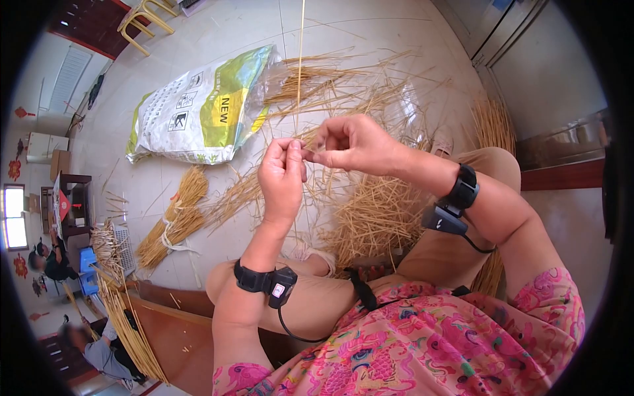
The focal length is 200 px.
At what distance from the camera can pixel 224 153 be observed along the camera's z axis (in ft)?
2.301

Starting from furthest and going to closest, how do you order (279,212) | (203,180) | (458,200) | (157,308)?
(203,180) → (157,308) → (279,212) → (458,200)

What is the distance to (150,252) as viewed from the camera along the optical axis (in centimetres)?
80.3

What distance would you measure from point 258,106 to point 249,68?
168mm

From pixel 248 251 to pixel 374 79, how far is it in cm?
75.6

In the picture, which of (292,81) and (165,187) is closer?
(292,81)

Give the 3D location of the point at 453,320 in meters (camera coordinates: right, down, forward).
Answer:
(0.174, 0.155, 0.162)

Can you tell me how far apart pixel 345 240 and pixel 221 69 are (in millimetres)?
850

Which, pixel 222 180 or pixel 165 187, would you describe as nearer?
pixel 222 180

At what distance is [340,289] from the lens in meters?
0.438

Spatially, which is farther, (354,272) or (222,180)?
(222,180)

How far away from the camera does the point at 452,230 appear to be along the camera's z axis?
225mm

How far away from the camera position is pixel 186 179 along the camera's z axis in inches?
29.99

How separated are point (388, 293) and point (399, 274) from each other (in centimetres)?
11.4

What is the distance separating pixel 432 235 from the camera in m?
0.375

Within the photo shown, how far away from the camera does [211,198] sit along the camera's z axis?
808 mm

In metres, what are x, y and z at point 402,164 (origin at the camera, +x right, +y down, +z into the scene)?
(0.109, -0.033, 0.221)

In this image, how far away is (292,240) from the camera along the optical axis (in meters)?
0.718

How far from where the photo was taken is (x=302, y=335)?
0.394 m

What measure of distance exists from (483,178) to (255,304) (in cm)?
38.6

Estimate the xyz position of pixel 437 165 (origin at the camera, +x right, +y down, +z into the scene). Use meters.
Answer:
(0.156, -0.034, 0.211)

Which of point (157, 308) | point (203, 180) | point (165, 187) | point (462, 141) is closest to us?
point (157, 308)

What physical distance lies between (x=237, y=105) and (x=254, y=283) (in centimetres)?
64.8
